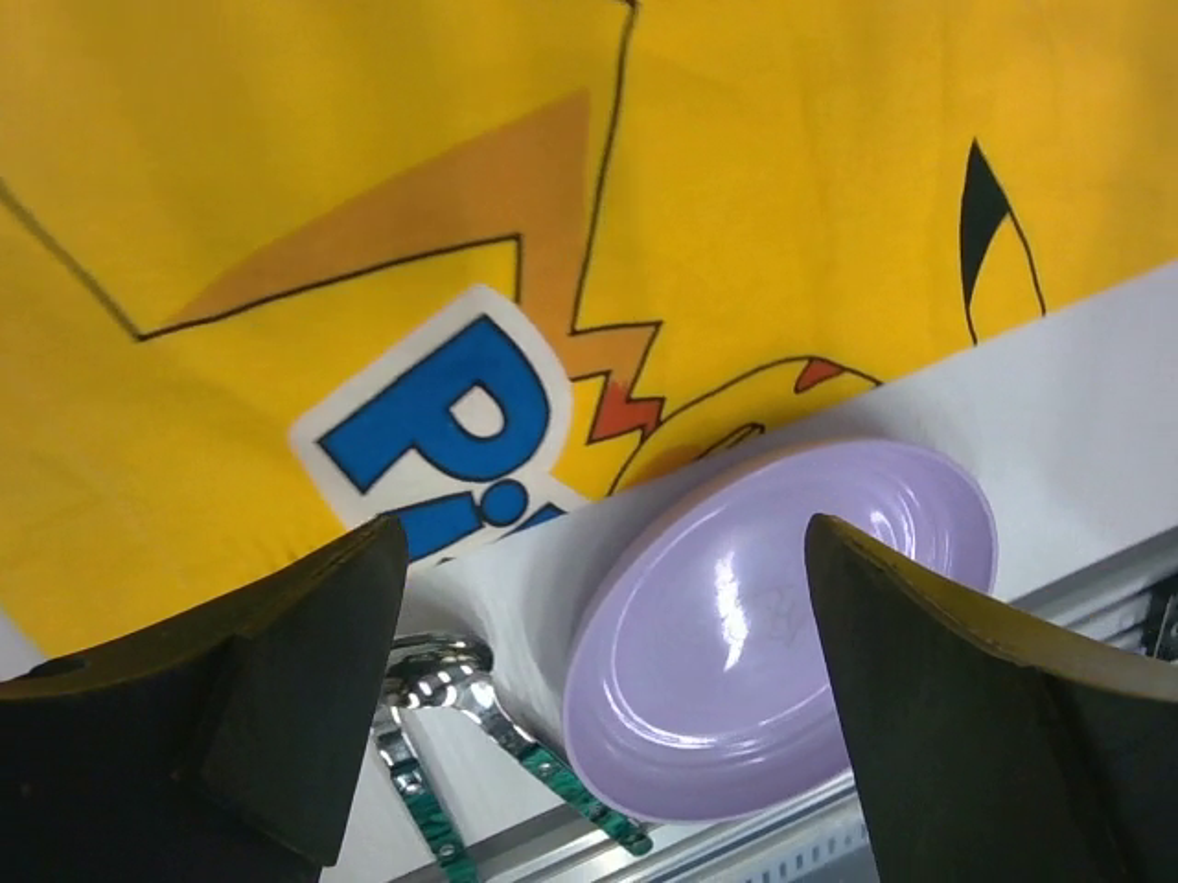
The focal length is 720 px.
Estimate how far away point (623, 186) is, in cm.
20.5
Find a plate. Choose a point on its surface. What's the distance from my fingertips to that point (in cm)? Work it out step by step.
Where the fingertips would meet: pixel (603, 535), depth ≈ 14.9 cm
Plate: pixel (702, 718), depth ≈ 33.6 cm
Ahead = object depth - fingertip depth = 33.6 - 14.9 = 18.7 cm
Right of the fingertips ≈ 4.8 cm
Down from the fingertips ≈ 11.0 cm
Distance = √(ahead² + right² + down²) = √(18.7² + 4.8² + 11.0²) = 22.2 cm
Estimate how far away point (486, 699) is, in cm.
27.6
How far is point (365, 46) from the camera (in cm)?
16.9
